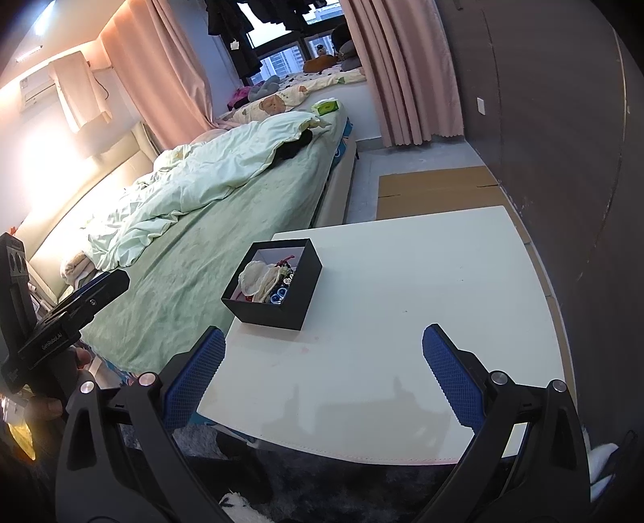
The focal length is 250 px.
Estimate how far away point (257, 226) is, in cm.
55.8
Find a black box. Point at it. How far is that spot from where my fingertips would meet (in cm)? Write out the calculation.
Where the fingertips would meet: at (324, 326), depth ~ 12.9 cm
Black box: at (289, 315), depth ~ 29.7 cm
Forward = object depth - fingertip depth = 29.7 - 12.9 = 16.8 cm
Right of the fingertips ~ -4.2 cm
Down from the fingertips ~ 3.4 cm
Total distance = sqrt(forward**2 + right**2 + down**2) = sqrt(16.8**2 + (-4.2)**2 + 3.4**2) = 17.6 cm
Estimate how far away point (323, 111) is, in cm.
124.1
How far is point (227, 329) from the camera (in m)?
0.37
